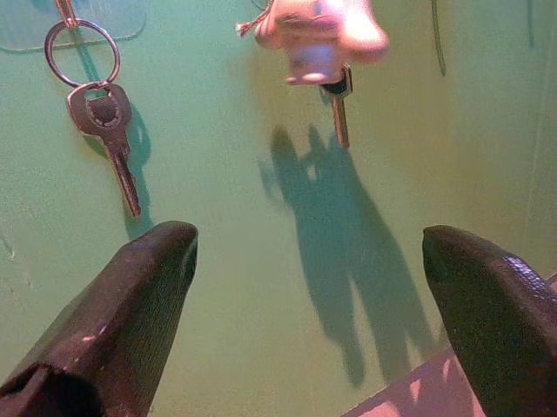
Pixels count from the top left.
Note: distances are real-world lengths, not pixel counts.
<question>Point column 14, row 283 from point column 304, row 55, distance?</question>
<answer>0.149 m</answer>
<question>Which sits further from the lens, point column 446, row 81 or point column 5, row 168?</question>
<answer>point column 446, row 81</answer>
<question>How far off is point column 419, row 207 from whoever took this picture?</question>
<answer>0.250 m</answer>
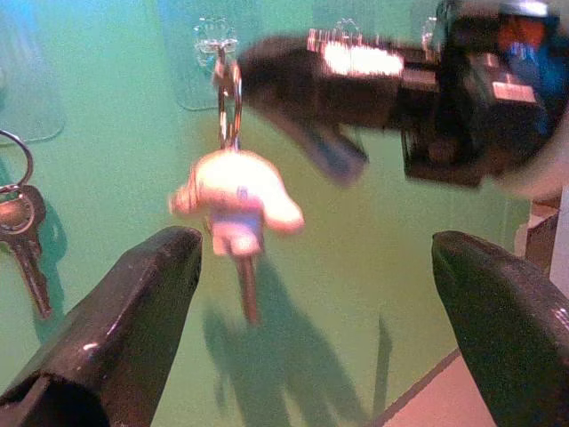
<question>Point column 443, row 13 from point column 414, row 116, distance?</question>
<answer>0.035 m</answer>
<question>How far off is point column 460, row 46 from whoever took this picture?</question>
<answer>0.109 m</answer>
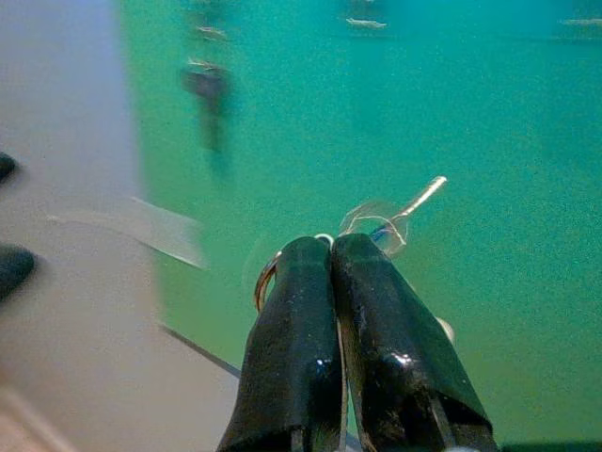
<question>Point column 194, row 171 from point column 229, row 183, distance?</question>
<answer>0.035 m</answer>
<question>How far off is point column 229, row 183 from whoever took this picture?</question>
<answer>0.274 m</answer>
